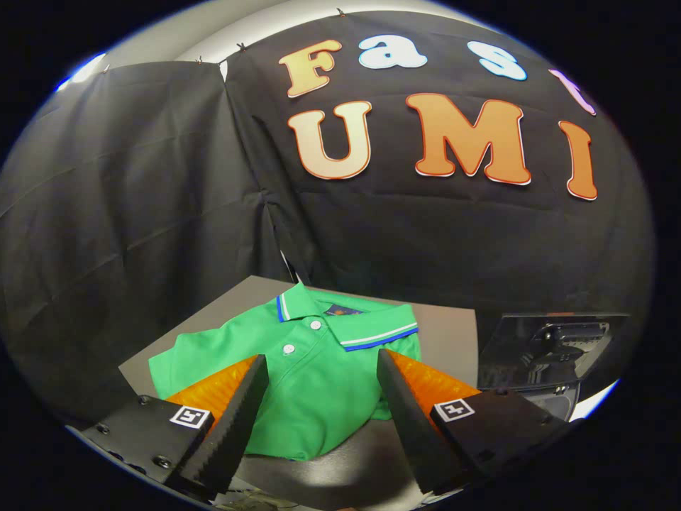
I want the one farther from the camera, the surface at column 123, row 246 or the surface at column 230, row 165. Reply in plain English. -> The surface at column 230, row 165, it's more distant.
Find the depth of the surface at column 384, row 229. (Unit: inches) A rough figure will do. Reply in plain English. -> 32 in, roughly.
Is the surface at column 494, row 310 more remote from the camera than the surface at column 181, row 147? -> Yes.
distance from camera to the surface at column 419, row 197, in inches? A rough figure will do. Reply in plain English. -> I'd estimate 28 in.
depth of the surface at column 459, row 113
(Unit: inches) A rough figure will do. Reply in plain English. -> It's 21 in away.
